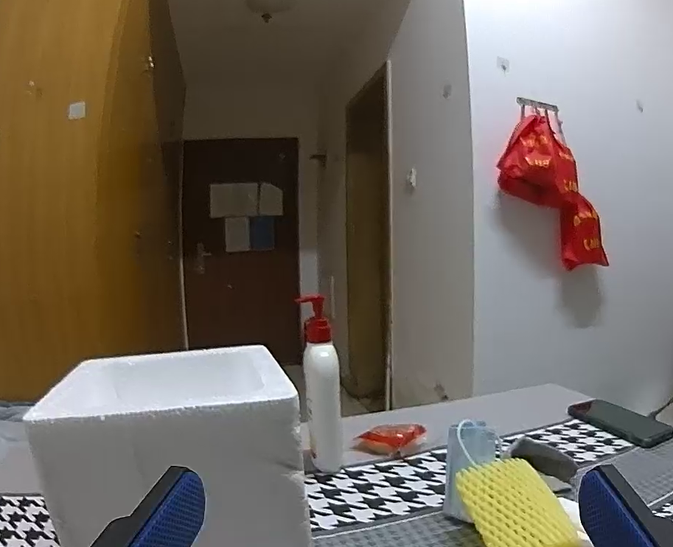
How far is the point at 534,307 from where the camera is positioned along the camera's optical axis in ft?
5.235

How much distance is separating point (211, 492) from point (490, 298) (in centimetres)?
144.8

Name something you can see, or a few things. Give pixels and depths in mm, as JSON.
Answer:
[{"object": "small red packet", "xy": [391, 437], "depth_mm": 524}]

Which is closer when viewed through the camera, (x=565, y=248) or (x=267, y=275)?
(x=565, y=248)

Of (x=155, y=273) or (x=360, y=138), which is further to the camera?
(x=360, y=138)

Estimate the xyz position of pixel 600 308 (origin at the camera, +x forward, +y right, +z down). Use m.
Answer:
(1.684, 1.108, 0.122)

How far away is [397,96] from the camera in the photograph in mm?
2187

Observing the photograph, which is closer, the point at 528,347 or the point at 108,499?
the point at 108,499

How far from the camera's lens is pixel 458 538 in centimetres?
33.4

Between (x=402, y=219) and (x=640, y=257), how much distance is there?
3.786 ft

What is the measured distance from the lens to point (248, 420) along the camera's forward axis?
255mm

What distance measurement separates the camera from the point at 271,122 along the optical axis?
398.5cm

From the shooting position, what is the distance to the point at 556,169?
1.457 m

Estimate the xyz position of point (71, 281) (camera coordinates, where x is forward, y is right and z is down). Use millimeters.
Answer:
(1329, -886, -4)

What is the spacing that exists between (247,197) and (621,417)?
3.742m

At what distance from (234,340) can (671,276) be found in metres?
3.404

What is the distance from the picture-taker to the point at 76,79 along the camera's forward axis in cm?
129.9

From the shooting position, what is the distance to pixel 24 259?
1.283 meters
